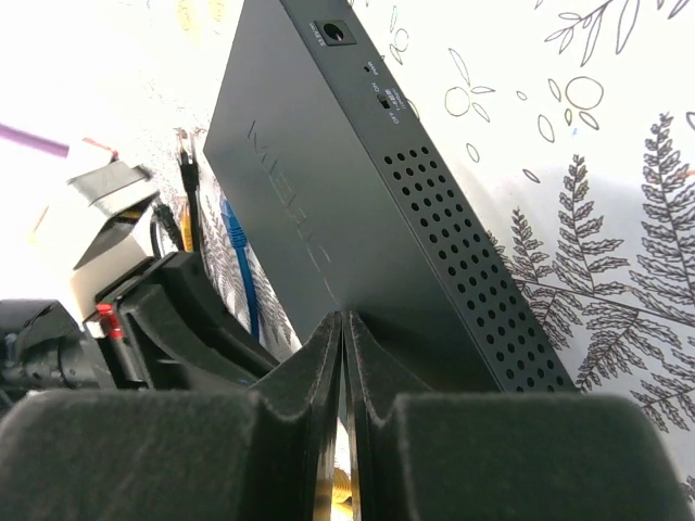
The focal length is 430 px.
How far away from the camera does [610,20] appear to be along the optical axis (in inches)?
3.27

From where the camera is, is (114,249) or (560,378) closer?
(560,378)

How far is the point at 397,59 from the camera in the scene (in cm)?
12.7

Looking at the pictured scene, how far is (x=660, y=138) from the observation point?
8.3 cm

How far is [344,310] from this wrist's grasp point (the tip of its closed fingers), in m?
0.005

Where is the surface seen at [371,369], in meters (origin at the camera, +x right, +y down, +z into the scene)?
(0.005, 0.023, 0.095)

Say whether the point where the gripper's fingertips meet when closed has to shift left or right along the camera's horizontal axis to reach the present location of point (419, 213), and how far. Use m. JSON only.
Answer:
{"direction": "right", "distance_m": 0.021}

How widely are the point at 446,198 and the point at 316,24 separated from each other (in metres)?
0.06

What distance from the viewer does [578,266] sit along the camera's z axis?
10.5 centimetres

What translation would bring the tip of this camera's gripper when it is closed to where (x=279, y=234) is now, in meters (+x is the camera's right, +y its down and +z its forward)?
(-0.026, -0.031, 0.022)

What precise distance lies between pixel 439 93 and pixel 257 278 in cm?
18.3

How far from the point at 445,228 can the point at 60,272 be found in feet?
0.59

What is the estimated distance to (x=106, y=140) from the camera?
49.0 centimetres

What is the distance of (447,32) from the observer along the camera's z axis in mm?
111

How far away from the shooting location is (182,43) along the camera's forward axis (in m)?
0.24

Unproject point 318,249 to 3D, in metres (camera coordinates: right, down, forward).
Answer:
(-0.010, -0.006, 0.152)

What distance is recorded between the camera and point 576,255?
10.5 cm

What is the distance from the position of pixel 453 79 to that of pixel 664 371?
89mm

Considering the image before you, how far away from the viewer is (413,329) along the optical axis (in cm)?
12.6

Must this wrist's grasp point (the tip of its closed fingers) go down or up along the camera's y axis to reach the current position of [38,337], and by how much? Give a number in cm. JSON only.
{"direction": "down", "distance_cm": 2.2}

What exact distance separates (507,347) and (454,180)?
5.0 centimetres

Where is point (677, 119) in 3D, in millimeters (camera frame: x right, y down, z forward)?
(63, -28, 80)

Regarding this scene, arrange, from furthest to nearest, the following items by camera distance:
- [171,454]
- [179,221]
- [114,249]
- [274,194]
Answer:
[179,221], [114,249], [274,194], [171,454]

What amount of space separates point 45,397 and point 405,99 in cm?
12.0

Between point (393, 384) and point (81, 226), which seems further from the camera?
point (81, 226)

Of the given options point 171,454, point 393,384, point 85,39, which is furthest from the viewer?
point 85,39

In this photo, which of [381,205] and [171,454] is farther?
[381,205]
